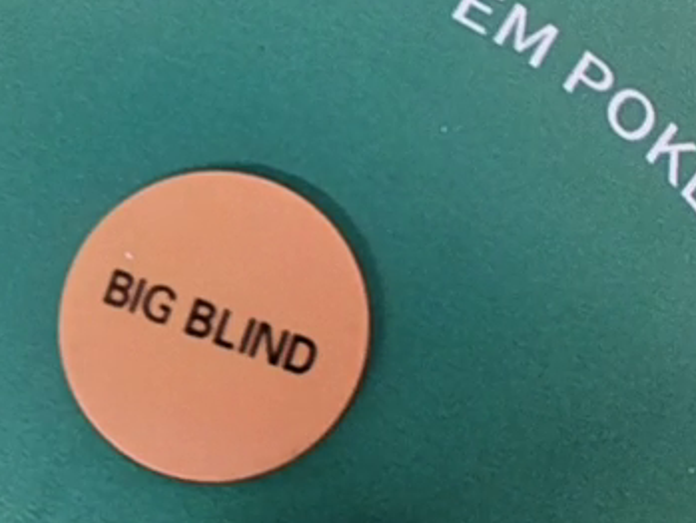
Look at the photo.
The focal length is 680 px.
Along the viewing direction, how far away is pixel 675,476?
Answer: 108 mm
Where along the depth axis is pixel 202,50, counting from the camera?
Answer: 114 mm
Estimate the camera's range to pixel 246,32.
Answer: 115 mm
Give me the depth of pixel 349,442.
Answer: 105 mm
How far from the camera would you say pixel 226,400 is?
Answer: 102 mm
